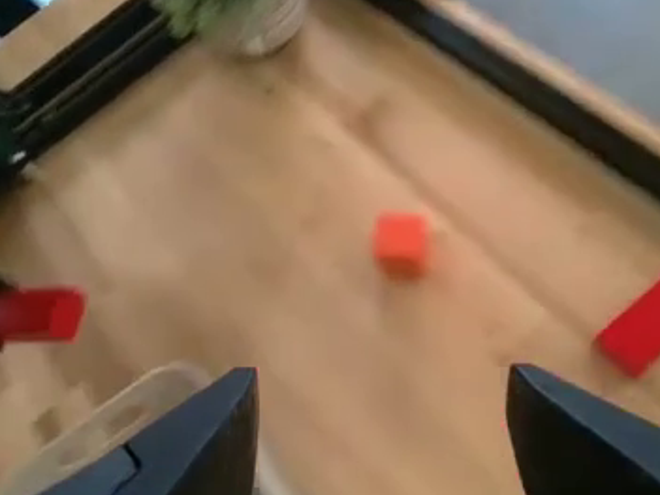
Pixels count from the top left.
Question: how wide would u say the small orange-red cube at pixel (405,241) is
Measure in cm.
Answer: 3.2 cm.

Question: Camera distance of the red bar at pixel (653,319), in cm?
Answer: 33.6 cm.

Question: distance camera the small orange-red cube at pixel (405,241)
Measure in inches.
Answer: 14.8 in.

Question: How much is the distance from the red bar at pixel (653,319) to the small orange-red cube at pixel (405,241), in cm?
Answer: 14.6 cm.

